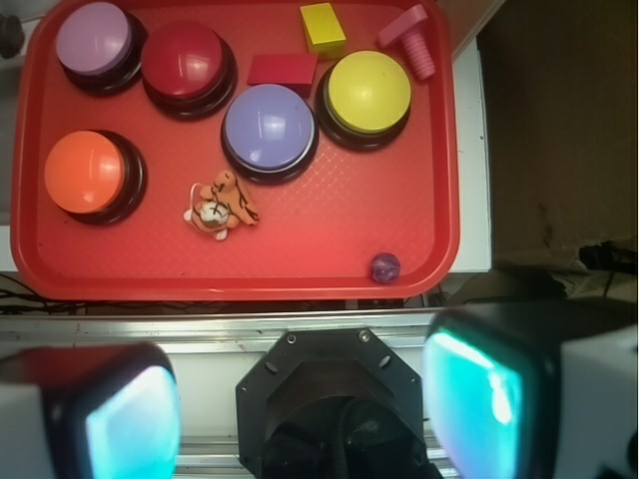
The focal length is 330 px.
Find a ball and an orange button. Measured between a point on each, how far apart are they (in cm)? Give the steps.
Ball: pixel (386, 265), depth ≈ 27.9 cm
Orange button: pixel (88, 175), depth ≈ 25.8 cm
Gap in the image plane ≈ 25.6 cm
Depth gap = 27.9 - 25.8 = 2.1 cm
Distance = √(gap in the image plane² + depth gap²) = √(25.6² + 2.1²) = 25.7 cm
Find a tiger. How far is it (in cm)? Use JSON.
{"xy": [221, 205], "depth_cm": 26.5}
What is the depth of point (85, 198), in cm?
26.0
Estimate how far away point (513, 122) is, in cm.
29.7
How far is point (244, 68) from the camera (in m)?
0.296
